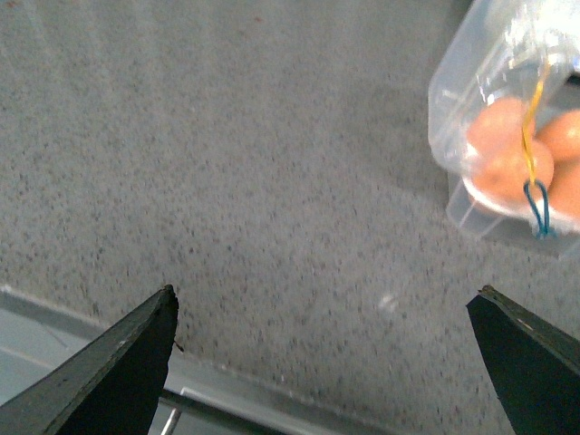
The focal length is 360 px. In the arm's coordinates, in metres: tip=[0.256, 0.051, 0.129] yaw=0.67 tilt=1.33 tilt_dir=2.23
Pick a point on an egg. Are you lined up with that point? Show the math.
Egg: at (560, 133)
Spot straight below the gripper: (291, 409)
Error right in the image: about 0.161 m
Error up in the image: about 0.143 m
Image right, in the arm's axes = (cos(yaw), sin(yaw)) = (cos(0.67), sin(0.67)) = (0.784, 0.621)
Image up, in the arm's axes = (-sin(yaw), cos(yaw)) = (-0.621, 0.784)
Move = error right * image right + error up * image up = 0.161 * (0.784, 0.621) + 0.143 * (-0.621, 0.784) = (0.037, 0.212) m
Goal = tip + move = (0.256, 0.051) + (0.037, 0.212) = (0.293, 0.263) m
Length of the move = sqrt(0.037^2 + 0.212^2) = 0.215 m
Lined up (within 0.02 m)? 0.215 >= 0.02, so no
